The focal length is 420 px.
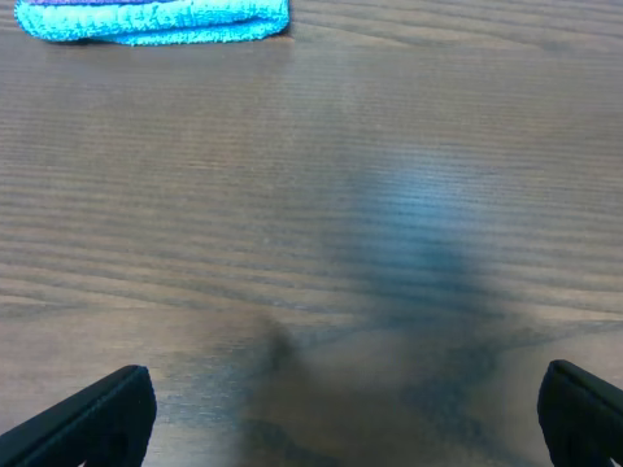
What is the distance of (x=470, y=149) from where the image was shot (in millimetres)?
224

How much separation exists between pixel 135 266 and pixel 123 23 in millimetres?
157

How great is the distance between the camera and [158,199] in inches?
8.58

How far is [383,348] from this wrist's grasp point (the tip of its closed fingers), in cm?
8.6

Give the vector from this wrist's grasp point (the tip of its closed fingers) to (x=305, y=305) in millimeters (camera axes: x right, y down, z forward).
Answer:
(-8, -2, 92)

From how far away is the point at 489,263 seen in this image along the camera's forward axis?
0.628 feet

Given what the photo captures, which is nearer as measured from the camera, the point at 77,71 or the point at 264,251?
the point at 264,251

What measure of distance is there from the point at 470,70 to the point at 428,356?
179 mm

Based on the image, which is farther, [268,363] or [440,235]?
[440,235]

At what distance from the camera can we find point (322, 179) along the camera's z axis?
219 mm

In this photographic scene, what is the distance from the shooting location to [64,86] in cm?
26.1

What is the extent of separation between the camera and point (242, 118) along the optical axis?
0.242 metres

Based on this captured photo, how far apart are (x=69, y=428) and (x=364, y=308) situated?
0.426ft

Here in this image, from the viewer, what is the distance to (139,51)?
274 mm

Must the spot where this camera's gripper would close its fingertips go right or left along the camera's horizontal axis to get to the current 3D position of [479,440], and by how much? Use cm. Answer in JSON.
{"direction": "right", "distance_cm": 5.9}

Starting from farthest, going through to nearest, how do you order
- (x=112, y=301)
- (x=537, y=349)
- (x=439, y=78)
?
(x=439, y=78), (x=112, y=301), (x=537, y=349)

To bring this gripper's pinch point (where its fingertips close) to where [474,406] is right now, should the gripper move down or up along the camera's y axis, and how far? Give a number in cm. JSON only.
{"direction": "down", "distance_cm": 3.5}

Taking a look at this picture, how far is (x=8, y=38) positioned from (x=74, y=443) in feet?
1.013

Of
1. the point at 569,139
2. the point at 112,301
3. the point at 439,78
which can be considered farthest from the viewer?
the point at 439,78

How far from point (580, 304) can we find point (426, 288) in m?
0.069

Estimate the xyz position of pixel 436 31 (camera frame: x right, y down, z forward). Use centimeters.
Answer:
(8.3, -13.3, 27.2)

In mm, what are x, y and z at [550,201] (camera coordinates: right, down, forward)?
(122, -16, 206)

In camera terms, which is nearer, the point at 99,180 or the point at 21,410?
the point at 21,410

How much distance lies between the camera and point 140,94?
0.255m

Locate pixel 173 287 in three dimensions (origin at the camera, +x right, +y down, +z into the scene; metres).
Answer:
(-0.062, 0.024, 0.194)

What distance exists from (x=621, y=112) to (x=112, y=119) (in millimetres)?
294

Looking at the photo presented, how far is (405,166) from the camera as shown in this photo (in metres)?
0.221
